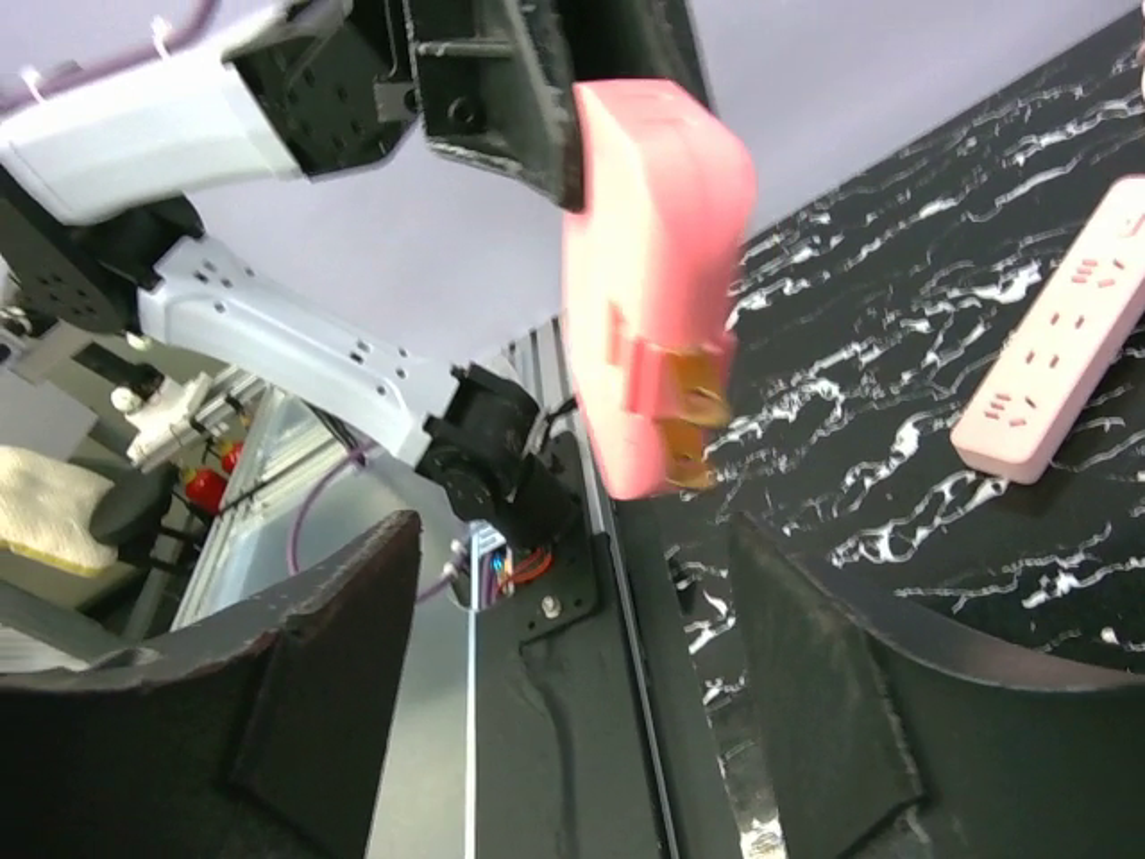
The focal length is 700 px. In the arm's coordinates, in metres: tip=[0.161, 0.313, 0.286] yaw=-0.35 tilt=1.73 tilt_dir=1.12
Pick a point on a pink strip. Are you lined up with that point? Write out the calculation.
Pink strip: at (1056, 351)
Going straight down, the gripper lands: below the picture
Offset right in the picture ≈ 0.177 m
Offset up in the picture ≈ 0.221 m
Picture right, in the arm's axes = (cos(yaw), sin(yaw)) = (cos(-0.35), sin(-0.35)) = (0.939, -0.343)
Picture up, in the arm's axes = (-sin(yaw), cos(yaw)) = (0.343, 0.939)
Move = offset right × picture right + offset up × picture up = 0.177 × (0.939, -0.343) + 0.221 × (0.343, 0.939) = (0.242, 0.147) m
Goal = tip + move = (0.161, 0.313) + (0.242, 0.147) = (0.403, 0.460) m
Distance to move = √(0.242² + 0.147²) = 0.283 m
Lined up (within 0.02 m)? 0.283 ≥ 0.02, so no
